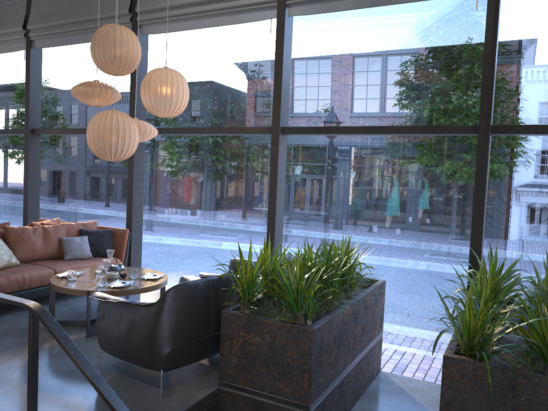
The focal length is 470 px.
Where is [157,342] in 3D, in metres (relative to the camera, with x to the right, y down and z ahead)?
(-0.77, 0.91, 3.14)

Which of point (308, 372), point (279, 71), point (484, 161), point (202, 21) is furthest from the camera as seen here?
point (202, 21)

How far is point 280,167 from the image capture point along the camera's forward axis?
516 cm

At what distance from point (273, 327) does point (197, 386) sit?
2.40 feet

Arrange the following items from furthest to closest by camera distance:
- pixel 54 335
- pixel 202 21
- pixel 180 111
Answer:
1. pixel 202 21
2. pixel 180 111
3. pixel 54 335

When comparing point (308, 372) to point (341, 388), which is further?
point (341, 388)

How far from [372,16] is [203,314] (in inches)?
134

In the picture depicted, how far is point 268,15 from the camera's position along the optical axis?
5154mm

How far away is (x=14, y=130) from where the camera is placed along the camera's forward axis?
721 cm

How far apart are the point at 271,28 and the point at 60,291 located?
340 centimetres

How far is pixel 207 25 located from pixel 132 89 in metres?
1.31

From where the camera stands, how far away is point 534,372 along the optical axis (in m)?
2.45

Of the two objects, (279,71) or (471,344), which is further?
(279,71)

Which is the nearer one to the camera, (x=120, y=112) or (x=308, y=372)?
(x=308, y=372)

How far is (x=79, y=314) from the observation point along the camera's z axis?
4.84 meters

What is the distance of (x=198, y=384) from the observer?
3351 mm

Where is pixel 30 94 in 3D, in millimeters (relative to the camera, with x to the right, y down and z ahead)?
(-3576, -1621, 6961)

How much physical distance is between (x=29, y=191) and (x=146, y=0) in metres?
3.33

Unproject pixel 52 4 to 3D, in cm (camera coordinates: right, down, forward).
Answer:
(-311, -283, 666)

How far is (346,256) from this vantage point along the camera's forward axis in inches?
153

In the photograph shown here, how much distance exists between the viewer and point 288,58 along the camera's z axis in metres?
5.17

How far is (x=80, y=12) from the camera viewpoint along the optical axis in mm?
6379

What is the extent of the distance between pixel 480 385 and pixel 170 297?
1.94m
